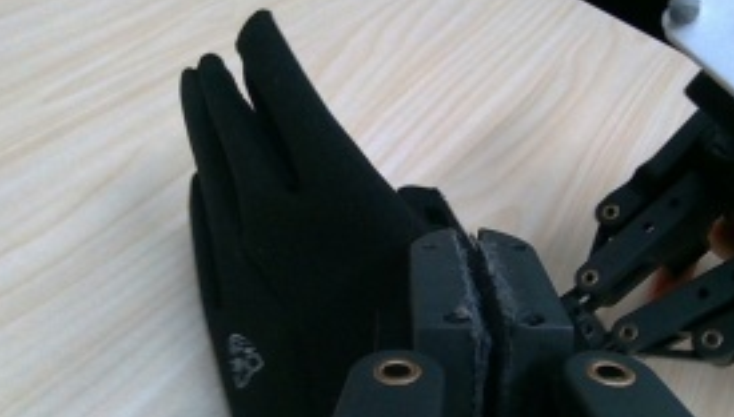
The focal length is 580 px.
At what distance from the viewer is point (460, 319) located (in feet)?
0.271

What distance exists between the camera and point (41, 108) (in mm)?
256

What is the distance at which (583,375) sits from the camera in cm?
7.0

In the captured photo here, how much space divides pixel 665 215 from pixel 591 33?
9.63 inches

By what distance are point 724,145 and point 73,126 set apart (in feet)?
0.792

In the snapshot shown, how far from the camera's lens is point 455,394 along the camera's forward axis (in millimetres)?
80

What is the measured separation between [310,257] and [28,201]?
4.77 inches

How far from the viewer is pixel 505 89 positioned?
320mm

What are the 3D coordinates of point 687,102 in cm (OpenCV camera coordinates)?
(19.6, -6.5, 34.1)

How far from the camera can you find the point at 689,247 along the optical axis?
17.6cm

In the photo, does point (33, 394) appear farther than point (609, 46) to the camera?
No

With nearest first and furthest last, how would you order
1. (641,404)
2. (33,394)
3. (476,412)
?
(641,404), (476,412), (33,394)

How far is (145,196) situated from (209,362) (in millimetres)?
77

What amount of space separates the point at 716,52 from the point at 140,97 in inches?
9.09

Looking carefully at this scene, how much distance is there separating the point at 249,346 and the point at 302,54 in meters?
0.179

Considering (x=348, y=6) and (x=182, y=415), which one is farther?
(x=348, y=6)

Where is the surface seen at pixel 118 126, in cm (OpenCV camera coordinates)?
(-10.4, -3.4, 25.6)

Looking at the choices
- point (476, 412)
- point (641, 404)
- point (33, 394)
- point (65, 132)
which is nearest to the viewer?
point (641, 404)

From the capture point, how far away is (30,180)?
0.756 feet

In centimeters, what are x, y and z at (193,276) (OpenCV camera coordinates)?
(-6.2, 2.5, 21.3)

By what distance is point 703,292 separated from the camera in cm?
15.6

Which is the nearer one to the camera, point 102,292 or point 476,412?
point 476,412

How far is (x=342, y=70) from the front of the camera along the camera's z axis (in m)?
0.308
